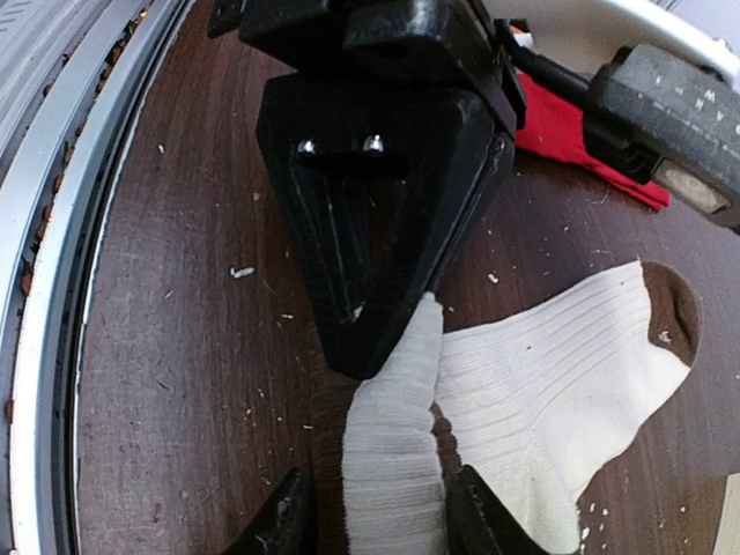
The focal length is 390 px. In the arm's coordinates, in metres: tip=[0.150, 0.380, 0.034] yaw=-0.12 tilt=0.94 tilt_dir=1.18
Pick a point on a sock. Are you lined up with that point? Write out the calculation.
Sock: at (548, 390)
Going straight down, the gripper lands at: (381, 485)
Error right in the image ≈ 0.078 m
Error up in the image ≈ 0.031 m
Image right, in the arm's axes = (cos(yaw), sin(yaw)) = (cos(-0.12), sin(-0.12)) = (0.993, -0.120)
Image up, in the arm's axes = (-sin(yaw), cos(yaw)) = (0.120, 0.993)
Move = error right · image right + error up · image up = 0.078 · (0.993, -0.120) + 0.031 · (0.120, 0.993) = (0.081, 0.021) m
Target = tip + move = (0.150, 0.380) + (0.081, 0.021) = (0.231, 0.401) m
Distance to move = √(0.081² + 0.021²) = 0.084 m
Lined up (within 0.02 m)? 0.084 ≥ 0.02, so no
